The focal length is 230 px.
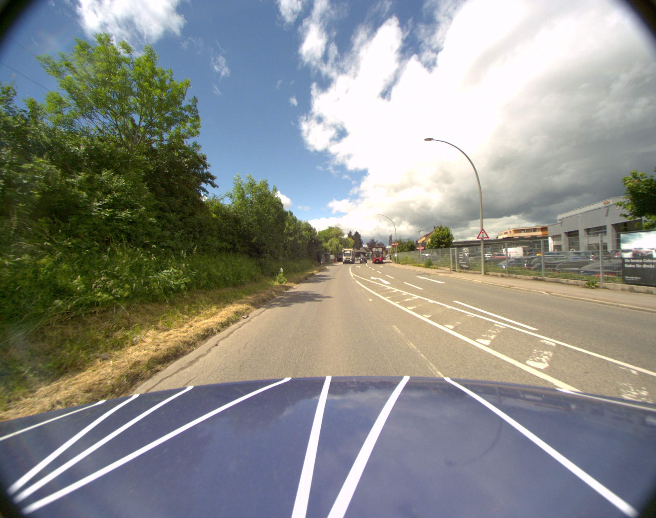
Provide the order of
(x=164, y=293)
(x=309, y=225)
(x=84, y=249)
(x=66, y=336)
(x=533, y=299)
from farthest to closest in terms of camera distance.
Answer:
(x=309, y=225) → (x=533, y=299) → (x=164, y=293) → (x=84, y=249) → (x=66, y=336)

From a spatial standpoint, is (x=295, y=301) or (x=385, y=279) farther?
(x=385, y=279)

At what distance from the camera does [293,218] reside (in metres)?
26.7

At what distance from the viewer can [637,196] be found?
8.83 metres

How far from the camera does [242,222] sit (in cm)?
1518

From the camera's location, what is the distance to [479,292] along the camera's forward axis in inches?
402

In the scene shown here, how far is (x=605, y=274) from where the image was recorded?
8974 millimetres

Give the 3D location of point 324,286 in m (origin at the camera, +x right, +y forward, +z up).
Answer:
(-0.32, 13.87, -1.49)

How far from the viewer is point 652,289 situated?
759 centimetres

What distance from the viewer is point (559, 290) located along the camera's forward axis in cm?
967

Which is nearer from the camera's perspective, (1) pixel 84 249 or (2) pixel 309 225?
(1) pixel 84 249

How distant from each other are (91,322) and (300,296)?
268 inches

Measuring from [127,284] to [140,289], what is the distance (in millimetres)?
496

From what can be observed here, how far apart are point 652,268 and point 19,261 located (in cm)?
1628

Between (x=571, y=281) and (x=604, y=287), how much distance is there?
1.58 metres

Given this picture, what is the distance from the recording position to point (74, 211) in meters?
5.37

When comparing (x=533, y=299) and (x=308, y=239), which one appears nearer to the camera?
(x=533, y=299)

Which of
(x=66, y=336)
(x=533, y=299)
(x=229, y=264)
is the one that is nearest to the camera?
(x=66, y=336)

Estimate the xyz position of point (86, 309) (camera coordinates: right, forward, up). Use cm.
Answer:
(-439, 417, -86)

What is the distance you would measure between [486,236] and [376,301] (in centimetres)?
1196

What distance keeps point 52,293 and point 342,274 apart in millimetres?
19803

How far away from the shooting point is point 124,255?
6363 mm

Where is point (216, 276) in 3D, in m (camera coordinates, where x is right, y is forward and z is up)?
(-4.14, 8.46, -0.56)
